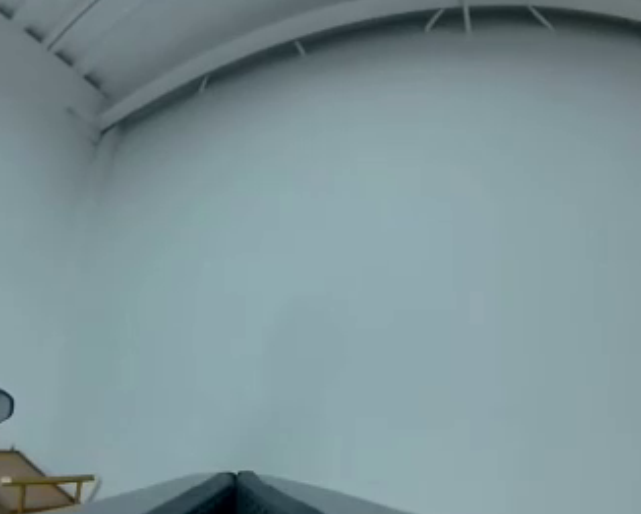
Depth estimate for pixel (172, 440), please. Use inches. 35.0
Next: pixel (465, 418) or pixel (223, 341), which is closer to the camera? pixel (465, 418)
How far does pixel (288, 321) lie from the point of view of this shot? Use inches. 39.4
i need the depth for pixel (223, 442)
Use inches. 33.5
